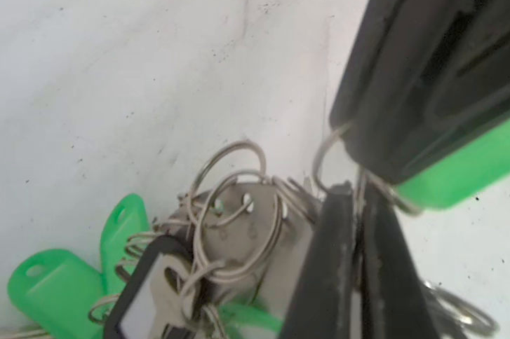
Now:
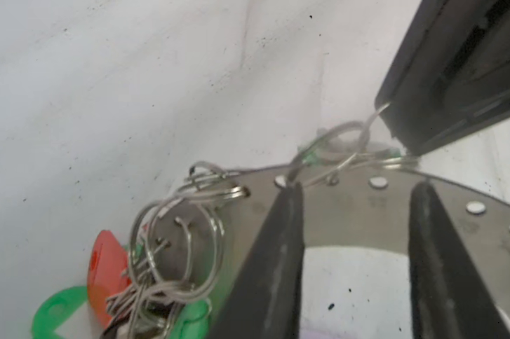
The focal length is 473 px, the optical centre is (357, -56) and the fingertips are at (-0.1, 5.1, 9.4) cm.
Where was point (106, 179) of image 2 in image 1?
[110, 156]
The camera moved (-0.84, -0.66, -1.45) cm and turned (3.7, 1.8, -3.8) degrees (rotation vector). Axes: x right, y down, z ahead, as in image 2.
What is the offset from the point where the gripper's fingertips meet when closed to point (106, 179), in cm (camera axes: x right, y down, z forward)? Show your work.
Match in image 1: (110, 156)
Lens distortion: small
Without the rotation = (110, 156) rotated by (-3.7, -1.8, 3.8) degrees = (67, 180)
Shift in x = 67 − 106 = -39 px
Pixels from centre = 67 − 357 = -290 px
Depth = (focal length × move right − pixels from centre × move ahead) ÷ shift = (473 × (-0.84) − (-290) × (-1.45)) ÷ (-39) = (-397.32 − 420.5) ÷ (-39) = -817.82 ÷ (-39) = 21.0 cm
Right of the camera ≈ -11.2 cm
Down from the camera ≈ 9.8 cm
From the fingertips = (right, down, depth) − fingertips = (-11.2, 9.8, 21.0) − (-0.1, 5.1, 9.4) = (-11.1, 4.7, 11.6) cm
Would the fingertips close on that exact spot? no
